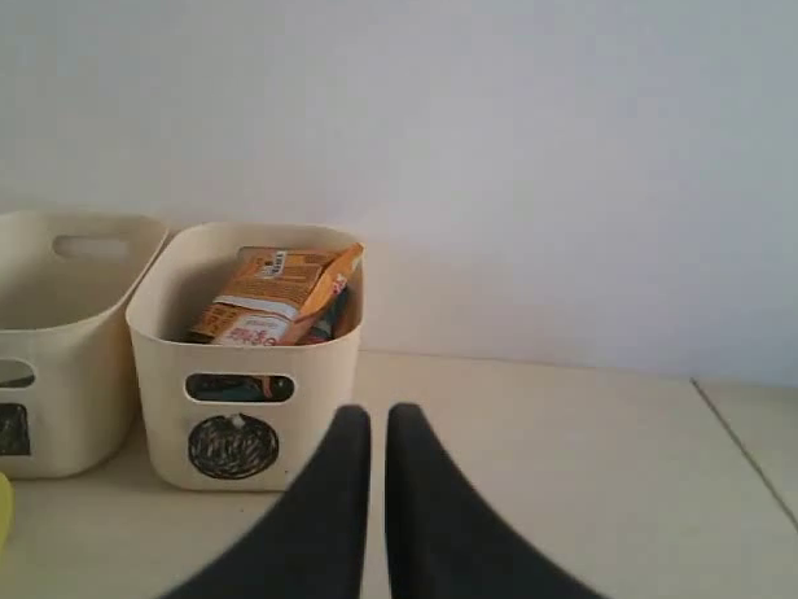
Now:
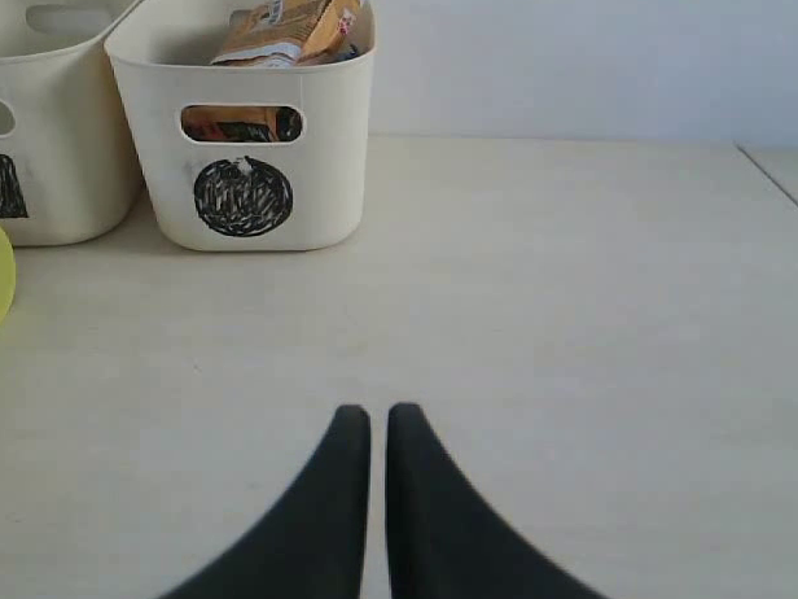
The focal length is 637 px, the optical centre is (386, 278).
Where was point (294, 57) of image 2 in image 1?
[292, 318]
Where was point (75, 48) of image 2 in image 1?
[99, 317]
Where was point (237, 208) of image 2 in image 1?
[226, 455]
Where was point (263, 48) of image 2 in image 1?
[264, 303]
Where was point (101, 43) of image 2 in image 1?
[122, 310]
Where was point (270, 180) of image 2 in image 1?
[259, 433]
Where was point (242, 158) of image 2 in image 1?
[237, 415]
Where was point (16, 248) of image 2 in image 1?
[13, 479]
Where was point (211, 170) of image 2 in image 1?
[207, 423]
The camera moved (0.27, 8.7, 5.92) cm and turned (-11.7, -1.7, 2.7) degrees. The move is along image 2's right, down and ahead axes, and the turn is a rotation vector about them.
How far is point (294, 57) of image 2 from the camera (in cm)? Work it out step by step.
In image 1: (292, 318)
Lens distortion: small
With the camera's turn undone = (292, 318) rotated by (11.7, 1.7, -2.7) degrees = (310, 191)
Disparity in y = 191 - 57 = 134 px
Pixels from centre = 191 - 278 = -87 px
Depth = (focal length × move down - pixels from centre × move ahead) / disparity = (637 × 8.7 - (-87) × 5.92) / 134 = (5541.9 - (-515.04)) / 134 = 6056.94 / 134 = 45.2 cm
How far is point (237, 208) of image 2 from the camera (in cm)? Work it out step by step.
In image 1: (226, 455)
Lens distortion: small
With the camera's turn undone = (226, 455) rotated by (11.7, 1.7, -2.7) degrees = (256, 326)
Disparity in y = 326 - 208 = 118 px
Pixels from centre = 326 - 278 = 48 px
Depth = (focal length × move down - pixels from centre × move ahead) / disparity = (637 × 8.7 - 48 × 5.92) / 118 = (5541.9 - 284.16) / 118 = 5257.74 / 118 = 44.6 cm
